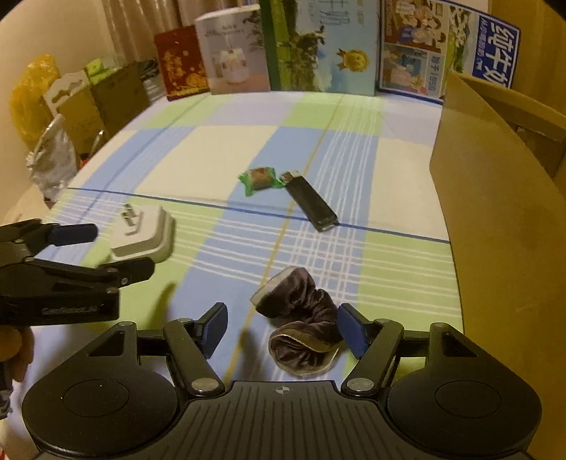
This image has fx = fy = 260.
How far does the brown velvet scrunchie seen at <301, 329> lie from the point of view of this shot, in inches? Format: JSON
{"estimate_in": 5.3}
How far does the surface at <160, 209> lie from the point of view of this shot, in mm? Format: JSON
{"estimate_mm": 246}
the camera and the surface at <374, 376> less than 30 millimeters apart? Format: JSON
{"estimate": false}
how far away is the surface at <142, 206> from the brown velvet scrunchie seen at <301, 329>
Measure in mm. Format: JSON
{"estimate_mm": 218}
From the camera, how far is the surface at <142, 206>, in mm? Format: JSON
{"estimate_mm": 255}
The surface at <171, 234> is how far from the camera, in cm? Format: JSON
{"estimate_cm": 25.8}
